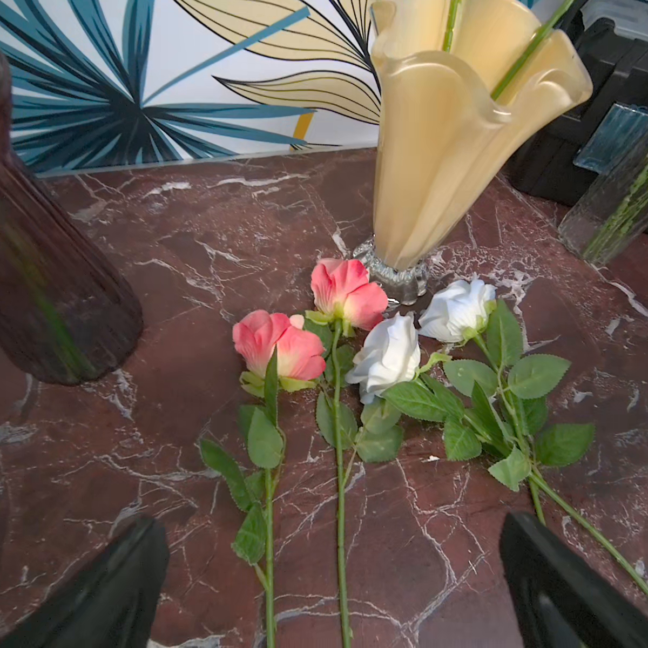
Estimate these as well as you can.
Give the true size of the pink rose at (350, 298) along its longest axis. Use cm. A rough figure will do. Answer: 8 cm
Which is nearest the camera out of the dark purple vase at (36, 282) and the pink rose at (350, 298)? Answer: the dark purple vase
